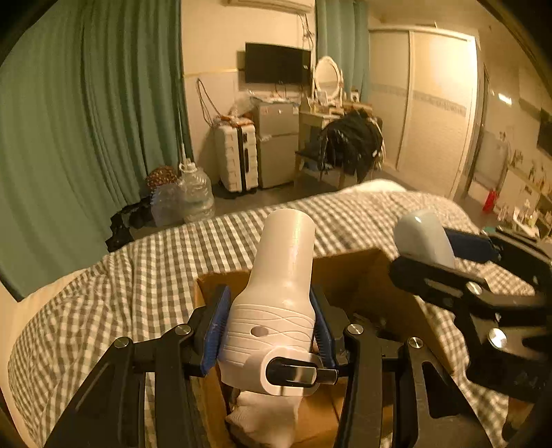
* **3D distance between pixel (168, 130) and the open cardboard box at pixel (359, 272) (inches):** 79.7
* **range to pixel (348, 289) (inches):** 10.7
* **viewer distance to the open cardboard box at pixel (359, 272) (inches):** 9.9
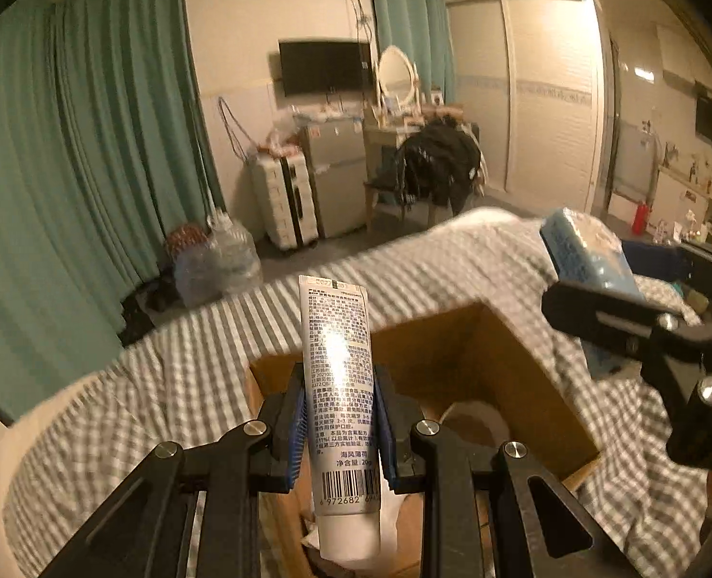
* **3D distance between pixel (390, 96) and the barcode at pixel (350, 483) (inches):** 96.5
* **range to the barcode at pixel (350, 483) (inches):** 3.1
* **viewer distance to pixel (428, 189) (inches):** 51.7
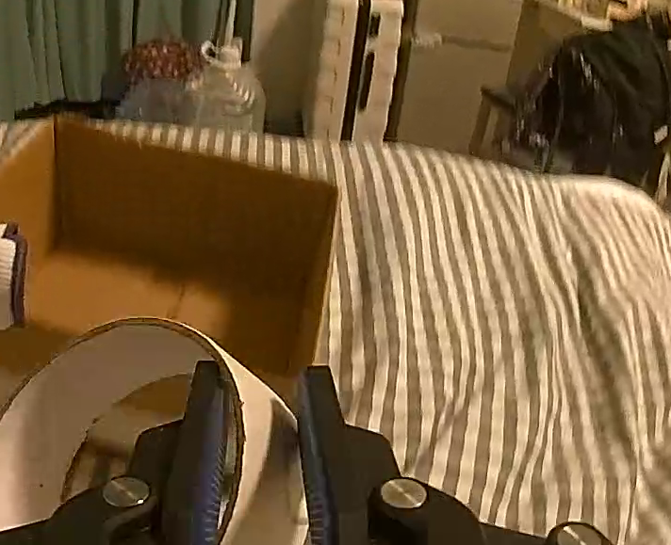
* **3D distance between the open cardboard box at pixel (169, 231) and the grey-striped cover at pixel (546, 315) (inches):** 12.4
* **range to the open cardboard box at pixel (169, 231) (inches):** 16.7
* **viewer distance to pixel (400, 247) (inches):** 19.6
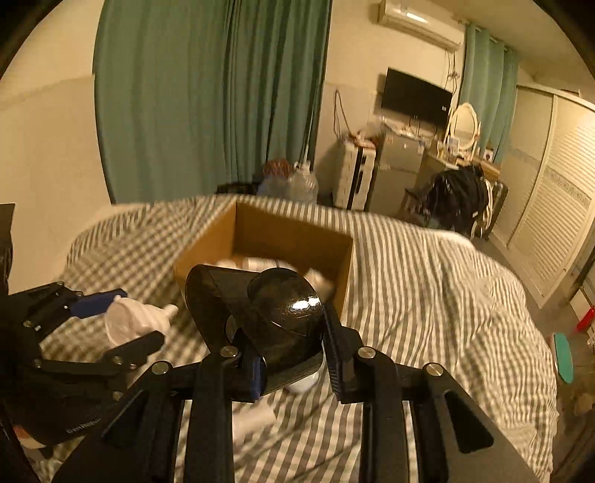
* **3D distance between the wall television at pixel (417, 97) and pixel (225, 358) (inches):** 94.6
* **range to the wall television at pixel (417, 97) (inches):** 62.3
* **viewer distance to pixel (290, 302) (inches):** 4.4
